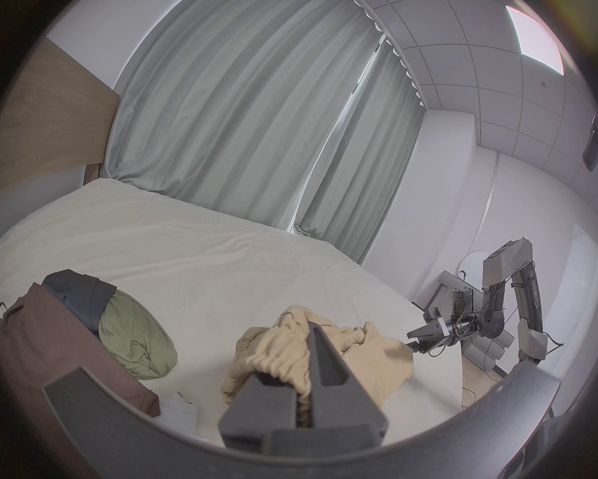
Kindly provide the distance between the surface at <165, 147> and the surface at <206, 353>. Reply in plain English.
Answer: 1069 millimeters or so.
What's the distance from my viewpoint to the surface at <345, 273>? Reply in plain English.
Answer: Looks like 968 millimeters.
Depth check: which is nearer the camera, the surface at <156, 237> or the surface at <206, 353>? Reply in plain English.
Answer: The surface at <206, 353> is in front.
